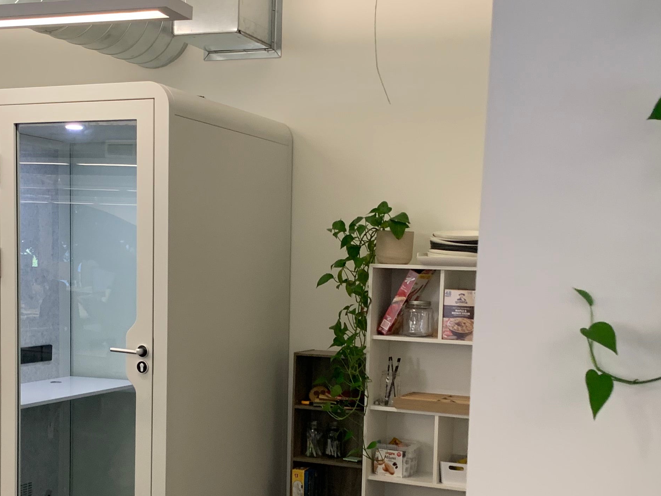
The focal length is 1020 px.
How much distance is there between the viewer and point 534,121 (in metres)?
1.70

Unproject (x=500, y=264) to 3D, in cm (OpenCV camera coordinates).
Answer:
(28, 3, 170)

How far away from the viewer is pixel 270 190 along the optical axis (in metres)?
4.80

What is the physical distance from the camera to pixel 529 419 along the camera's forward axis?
1688mm

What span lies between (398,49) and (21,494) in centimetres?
266

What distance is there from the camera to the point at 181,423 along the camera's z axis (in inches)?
159

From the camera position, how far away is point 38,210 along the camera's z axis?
4.16 meters

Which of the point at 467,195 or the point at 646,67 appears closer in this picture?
the point at 646,67

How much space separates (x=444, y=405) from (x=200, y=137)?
1550 mm

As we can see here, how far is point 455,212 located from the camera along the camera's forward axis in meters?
4.79

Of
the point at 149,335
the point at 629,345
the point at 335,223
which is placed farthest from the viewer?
the point at 335,223

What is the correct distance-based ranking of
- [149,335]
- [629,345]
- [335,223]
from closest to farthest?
[629,345] → [149,335] → [335,223]

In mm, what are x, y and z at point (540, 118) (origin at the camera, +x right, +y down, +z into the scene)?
(338, -206, 1697)

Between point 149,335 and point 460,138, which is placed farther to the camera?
point 460,138

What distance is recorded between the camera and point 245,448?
4.57 m

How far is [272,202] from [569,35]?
3216mm

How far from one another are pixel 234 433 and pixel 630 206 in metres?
3.09

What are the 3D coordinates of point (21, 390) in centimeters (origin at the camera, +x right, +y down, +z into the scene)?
(-128, 59, 411)

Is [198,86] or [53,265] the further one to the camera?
[198,86]

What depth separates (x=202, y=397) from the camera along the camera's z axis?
166 inches

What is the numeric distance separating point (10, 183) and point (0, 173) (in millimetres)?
61

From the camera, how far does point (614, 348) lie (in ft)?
5.27

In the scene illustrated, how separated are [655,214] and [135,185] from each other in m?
2.70
